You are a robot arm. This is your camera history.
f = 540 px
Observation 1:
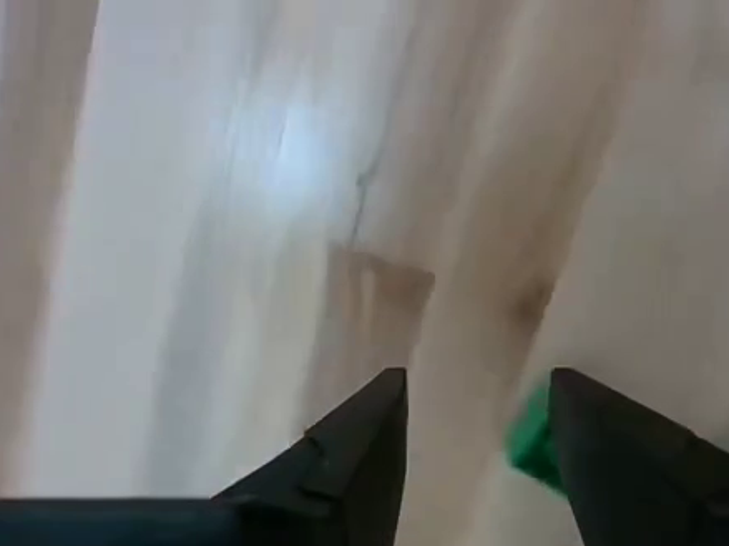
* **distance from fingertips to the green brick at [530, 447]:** 10.8cm
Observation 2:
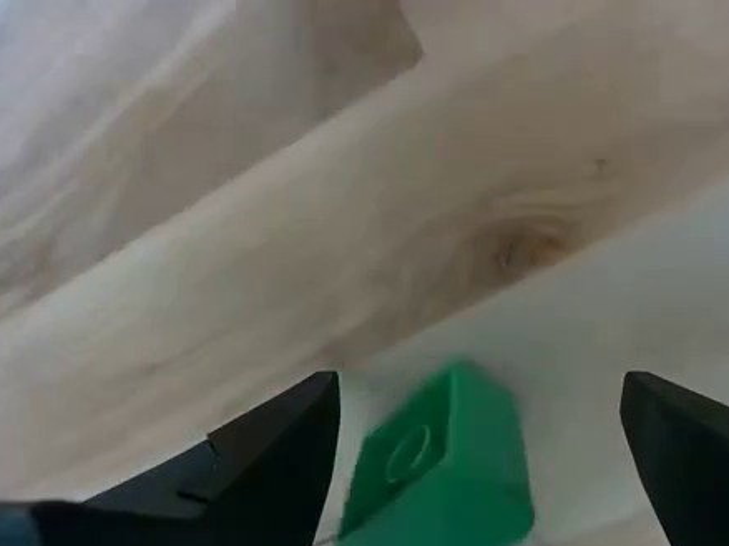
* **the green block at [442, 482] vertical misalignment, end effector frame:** 0.3cm down
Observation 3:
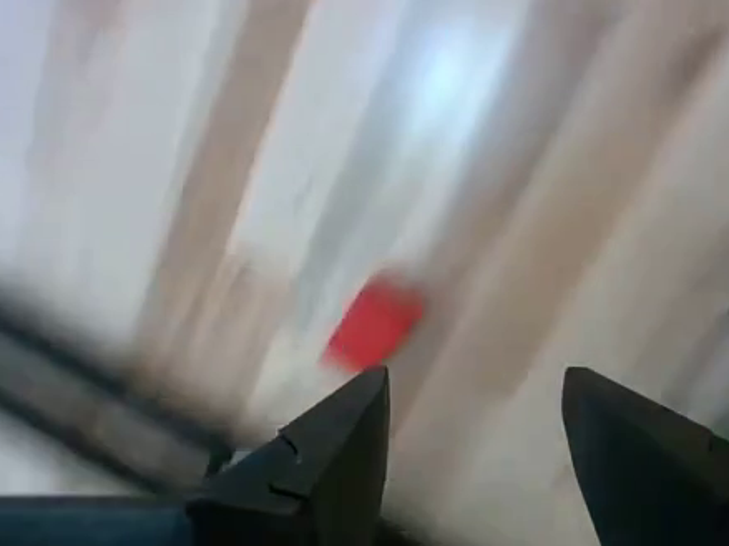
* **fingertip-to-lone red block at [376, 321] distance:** 17.1cm
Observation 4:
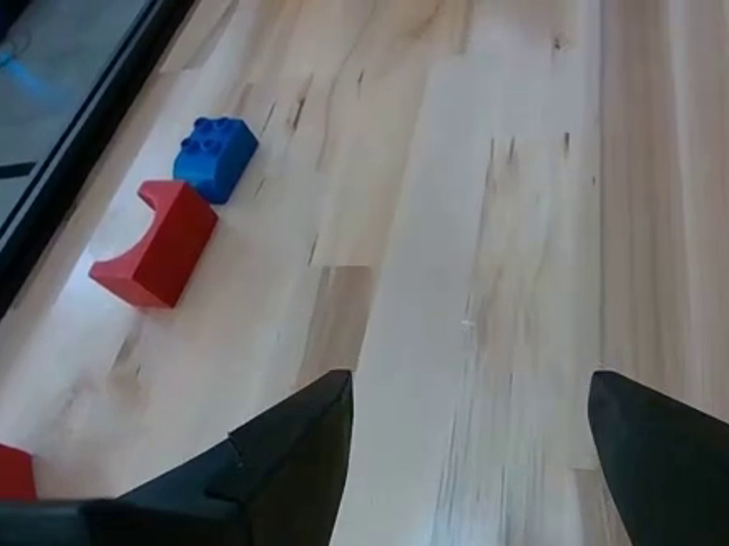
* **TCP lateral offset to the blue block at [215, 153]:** 12.9cm left
